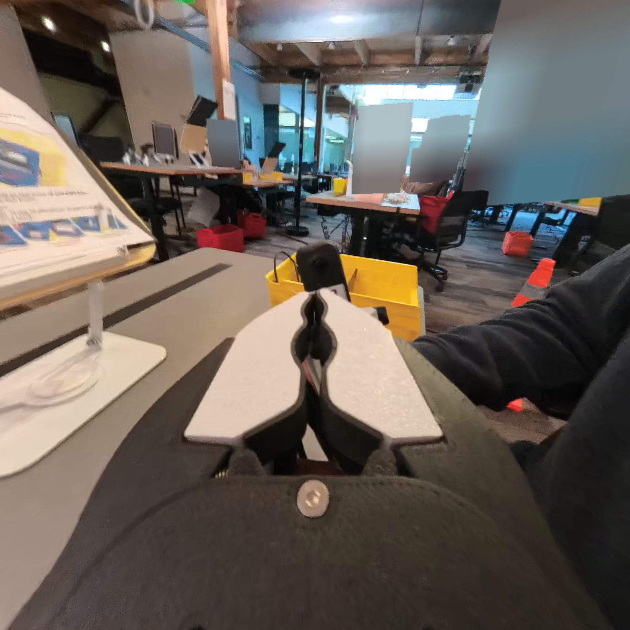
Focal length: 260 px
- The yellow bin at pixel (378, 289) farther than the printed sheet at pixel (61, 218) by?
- About 32.5 cm
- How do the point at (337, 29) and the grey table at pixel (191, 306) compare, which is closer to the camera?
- The grey table at pixel (191, 306)
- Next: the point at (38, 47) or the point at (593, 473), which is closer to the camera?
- The point at (593, 473)
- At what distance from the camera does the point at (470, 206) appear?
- About 235.2 cm
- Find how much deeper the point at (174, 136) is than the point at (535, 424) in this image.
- About 170.7 cm
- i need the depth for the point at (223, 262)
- About 83.4 cm
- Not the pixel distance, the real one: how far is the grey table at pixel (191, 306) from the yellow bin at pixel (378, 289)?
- About 43.7 cm
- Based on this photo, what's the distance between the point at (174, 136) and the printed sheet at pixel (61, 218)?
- About 348.0 cm
